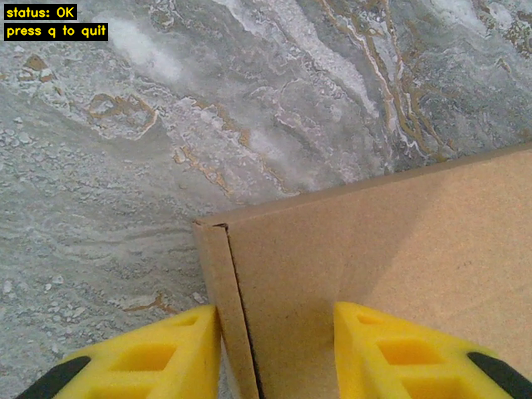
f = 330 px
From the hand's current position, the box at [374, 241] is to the right.
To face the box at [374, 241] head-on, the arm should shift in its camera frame up.
